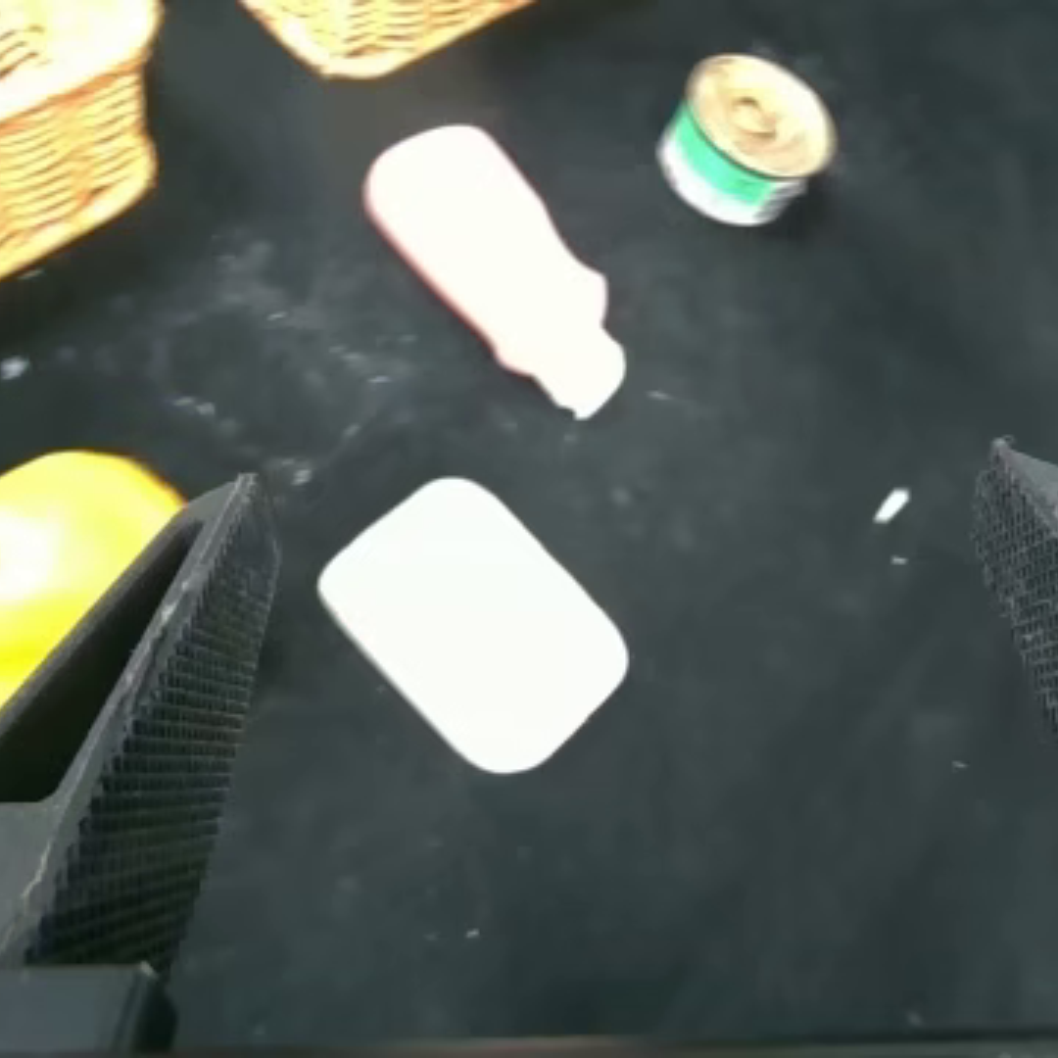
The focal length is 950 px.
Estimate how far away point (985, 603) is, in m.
0.381
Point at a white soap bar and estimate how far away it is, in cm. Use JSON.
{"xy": [489, 636], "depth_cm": 29.2}
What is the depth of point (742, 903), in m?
0.298
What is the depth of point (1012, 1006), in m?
0.315
